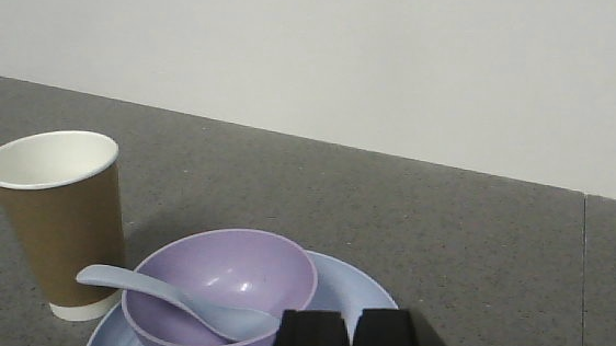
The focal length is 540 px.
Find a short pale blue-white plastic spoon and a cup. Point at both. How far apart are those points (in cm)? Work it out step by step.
Short pale blue-white plastic spoon: pixel (164, 297), depth ≈ 37.6 cm
Cup: pixel (63, 222), depth ≈ 37.9 cm
Difference across the image ≈ 8.8 cm
Depth difference = 37.9 - 37.6 = 0.3 cm
Total distance = √(difference across the image² + depth difference²) = √(8.8² + 0.3²) = 8.8 cm
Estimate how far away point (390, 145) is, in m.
0.716
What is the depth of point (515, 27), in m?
0.597
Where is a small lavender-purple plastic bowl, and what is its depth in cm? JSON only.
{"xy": [219, 299], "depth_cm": 43.5}
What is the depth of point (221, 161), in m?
0.677
